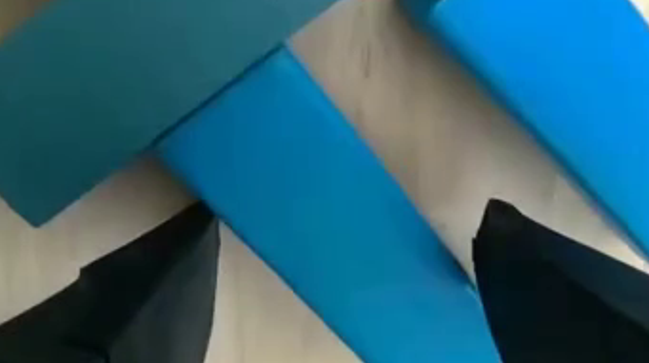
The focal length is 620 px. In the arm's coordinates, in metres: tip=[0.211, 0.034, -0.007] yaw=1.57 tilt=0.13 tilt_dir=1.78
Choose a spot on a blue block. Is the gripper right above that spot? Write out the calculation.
Blue block: pixel (322, 230)
Going straight down, the gripper lands at: (356, 224)
Gap right in the image ≈ -0.008 m
Gap up in the image ≈ 0.004 m
Image right, in the arm's axes = (cos(yaw), sin(yaw)) = (cos(1.57), sin(1.57)) = (0.001, 1.000)
Image up, in the arm's axes = (-sin(yaw), cos(yaw)) = (-1.000, 0.001)
Move = gap right · image right + gap up · image up = -0.008 · (0.001, 1.000) + 0.004 · (-1.000, 0.001) = (-0.004, -0.008) m
New position = tip + move = (0.211, 0.034) + (-0.004, -0.008) = (0.207, 0.026) m
Length of the move = √((-0.004)² + (-0.008)²) = 0.009 m
Lined up (within 0.02 m)? 0.009 < 0.02, so yes
